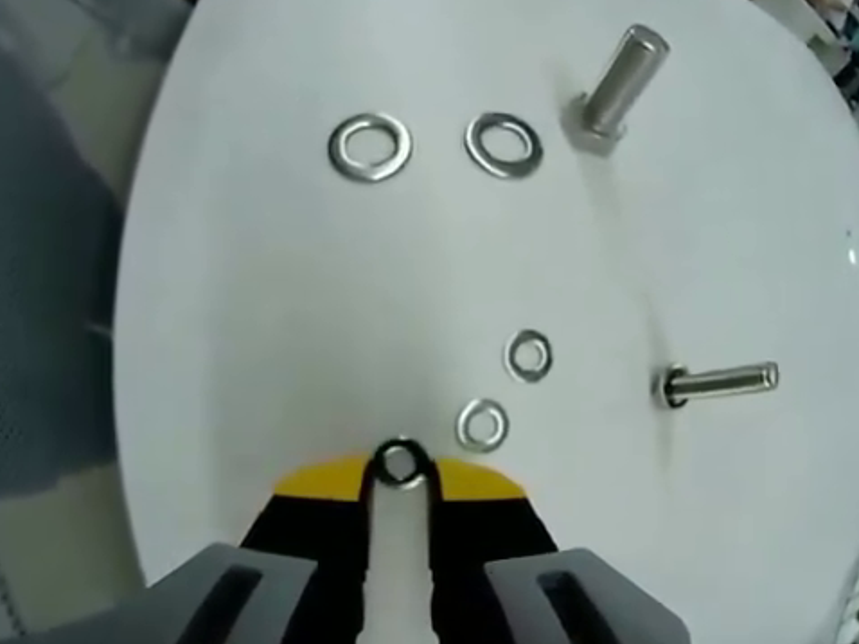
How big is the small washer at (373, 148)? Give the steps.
Real size ≈ 3.5 cm
Opposite edges: (329, 148), (412, 148)
Size in the image = 412 - 329 = 83 px
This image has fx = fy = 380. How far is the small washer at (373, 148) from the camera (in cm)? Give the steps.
Depth = focal length * real size / size in the image = 380 * 3.5 / 83 = 16.0 cm
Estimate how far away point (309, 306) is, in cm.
13.6
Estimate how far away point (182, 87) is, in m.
0.168
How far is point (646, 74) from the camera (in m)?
0.106
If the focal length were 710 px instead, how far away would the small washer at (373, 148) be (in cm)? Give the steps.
Depth = focal length * real size / size in the image = 710 * 3.5 / 83 = 29.9 cm
